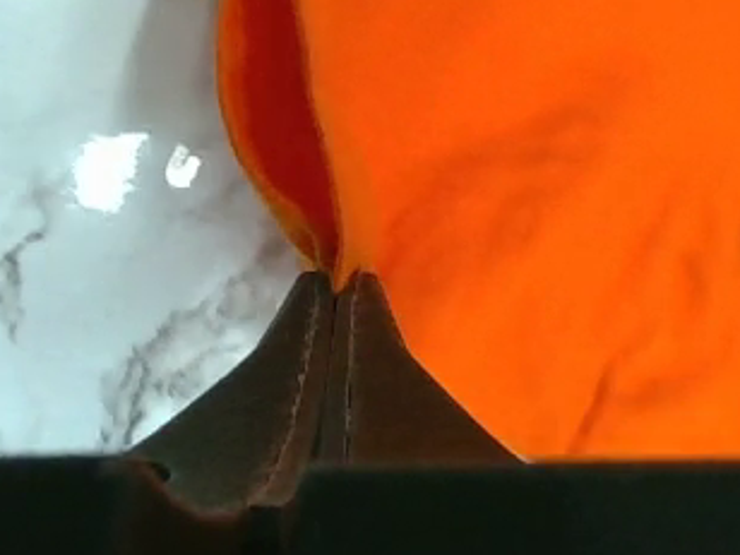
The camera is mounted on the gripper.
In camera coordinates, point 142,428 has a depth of 21.8 cm.
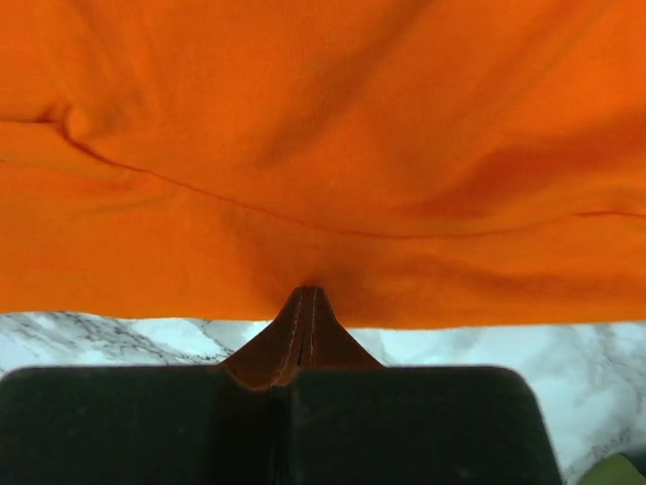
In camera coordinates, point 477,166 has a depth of 13.6 cm.
